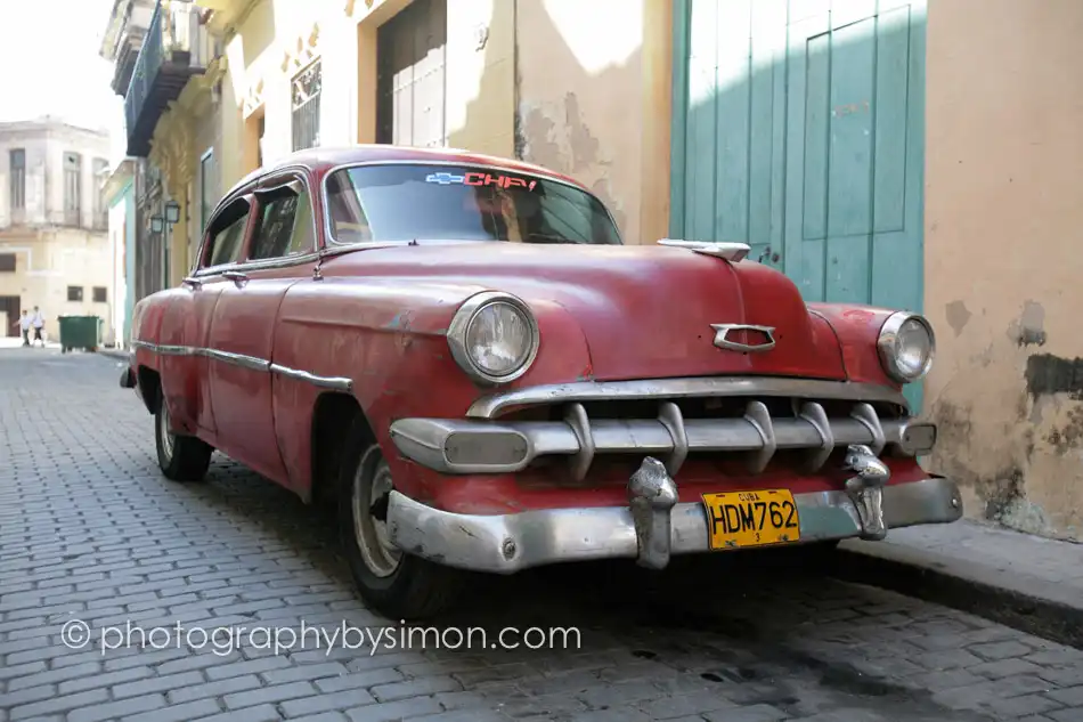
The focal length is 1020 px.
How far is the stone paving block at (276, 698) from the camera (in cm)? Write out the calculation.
Opposite edges: (217, 701), (323, 692)
Physical span ≈ 27.7 cm
Span in the image = √((323 - 217)² + (701 - 692)²) = 106 px
Distance = focal length × physical span / span in the image = 1020 × 27.7 / 106 = 266.5 cm
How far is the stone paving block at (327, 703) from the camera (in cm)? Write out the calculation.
Opposite edges: (282, 716), (374, 702)
Physical span ≈ 23.9 cm
Span in the image = √((374 - 282)² + (716 - 702)²) = 93 px
Distance = focal length × physical span / span in the image = 1020 × 23.9 / 93 = 262.1 cm
